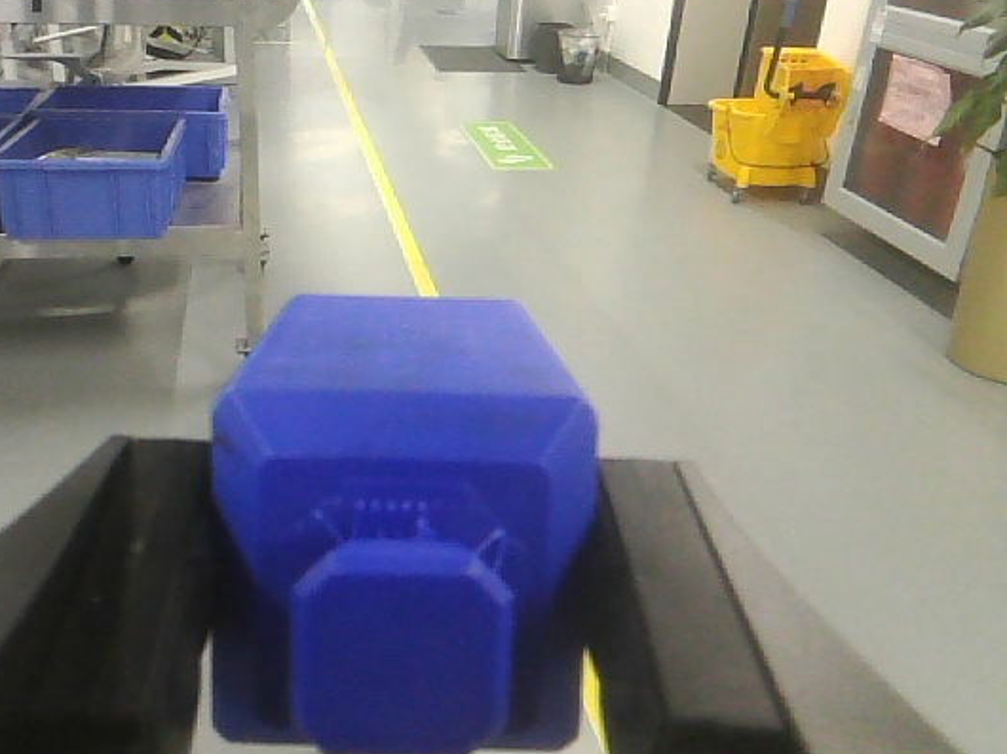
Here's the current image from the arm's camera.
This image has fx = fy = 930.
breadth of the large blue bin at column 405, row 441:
36 mm.
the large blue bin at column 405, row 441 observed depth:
91 mm.
